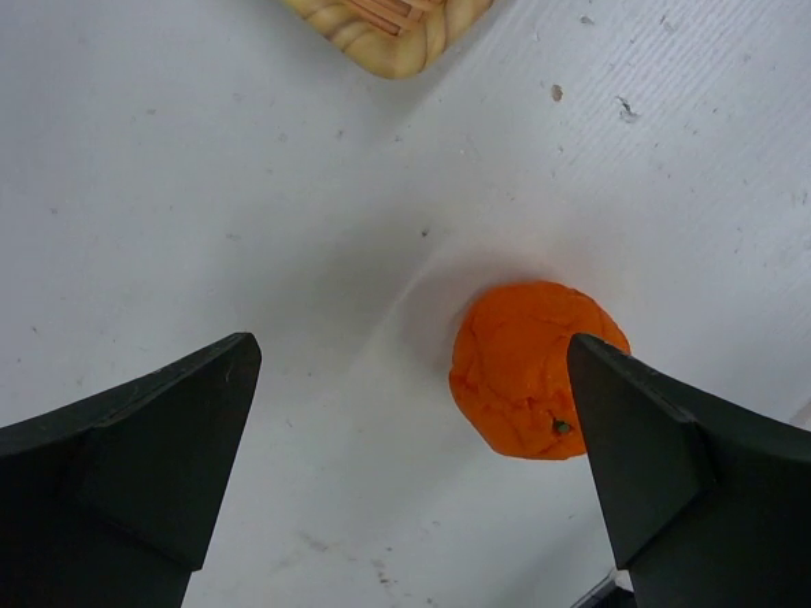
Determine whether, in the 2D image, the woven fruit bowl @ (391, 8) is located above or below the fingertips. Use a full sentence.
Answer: The woven fruit bowl @ (391, 8) appears above the fingertips in the 2D image.
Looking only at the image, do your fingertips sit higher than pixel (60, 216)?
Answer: No.
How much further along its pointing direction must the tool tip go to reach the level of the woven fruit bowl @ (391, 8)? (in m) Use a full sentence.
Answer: The fingertips would draw level with the woven fruit bowl @ (391, 8) after a forward move of 0.07 m.
